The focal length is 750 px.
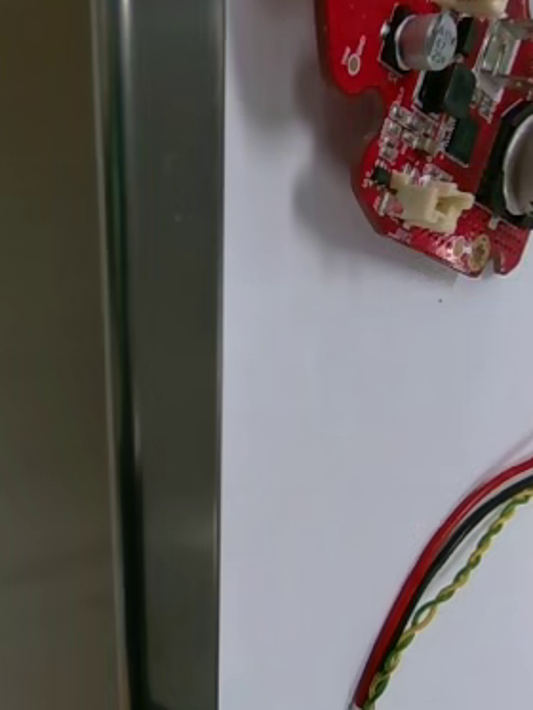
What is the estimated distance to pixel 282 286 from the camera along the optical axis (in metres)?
0.143

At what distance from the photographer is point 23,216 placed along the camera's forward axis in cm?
10.6

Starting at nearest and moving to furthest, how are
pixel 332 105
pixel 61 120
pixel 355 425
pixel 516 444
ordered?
1. pixel 61 120
2. pixel 332 105
3. pixel 355 425
4. pixel 516 444

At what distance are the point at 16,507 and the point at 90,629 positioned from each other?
30mm

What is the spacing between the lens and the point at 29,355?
0.112m

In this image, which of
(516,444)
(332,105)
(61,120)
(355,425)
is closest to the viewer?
(61,120)

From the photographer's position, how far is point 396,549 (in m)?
0.175

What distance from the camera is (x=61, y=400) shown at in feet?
0.384

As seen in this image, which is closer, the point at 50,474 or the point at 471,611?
the point at 50,474

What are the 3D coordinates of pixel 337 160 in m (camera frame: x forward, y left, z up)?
(0.142, -0.013, 0.035)

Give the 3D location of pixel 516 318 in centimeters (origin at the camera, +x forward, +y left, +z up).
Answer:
(17.4, -5.5, 0.8)

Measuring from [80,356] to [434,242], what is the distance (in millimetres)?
67

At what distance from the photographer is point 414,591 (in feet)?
0.598

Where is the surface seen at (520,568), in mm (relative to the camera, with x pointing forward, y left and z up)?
(207, -68, -58)

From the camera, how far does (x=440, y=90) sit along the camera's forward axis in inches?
4.98

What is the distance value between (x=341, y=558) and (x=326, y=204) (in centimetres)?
8.0

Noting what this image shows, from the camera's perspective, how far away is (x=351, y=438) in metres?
0.163

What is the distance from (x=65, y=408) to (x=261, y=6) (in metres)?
0.070

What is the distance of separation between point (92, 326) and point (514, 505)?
0.411 ft

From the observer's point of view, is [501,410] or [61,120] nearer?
[61,120]

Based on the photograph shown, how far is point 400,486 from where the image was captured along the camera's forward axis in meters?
0.173

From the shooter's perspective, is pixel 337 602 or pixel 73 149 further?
pixel 337 602
